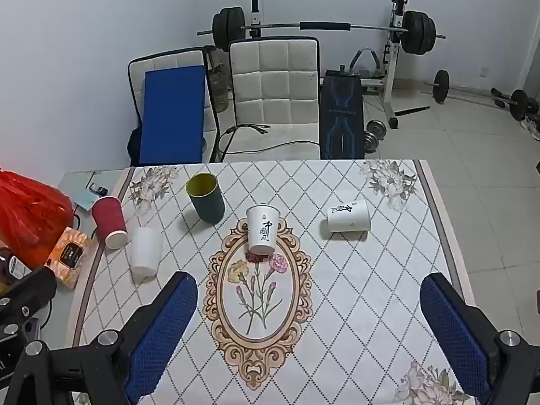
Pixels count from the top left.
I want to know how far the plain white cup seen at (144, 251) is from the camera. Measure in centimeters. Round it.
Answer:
It's roughly 54 centimeters from the lens.
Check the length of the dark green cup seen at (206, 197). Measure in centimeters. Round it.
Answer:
Looks like 12 centimeters.
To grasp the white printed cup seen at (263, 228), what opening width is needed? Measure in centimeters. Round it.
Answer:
6 centimeters or so.
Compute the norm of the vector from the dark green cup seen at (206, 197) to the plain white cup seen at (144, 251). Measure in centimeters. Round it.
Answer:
~18 centimeters
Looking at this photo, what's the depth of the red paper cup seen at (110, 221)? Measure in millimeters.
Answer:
About 578 millimeters from the camera.
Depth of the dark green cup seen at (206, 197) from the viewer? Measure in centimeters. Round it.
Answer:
58 centimeters.
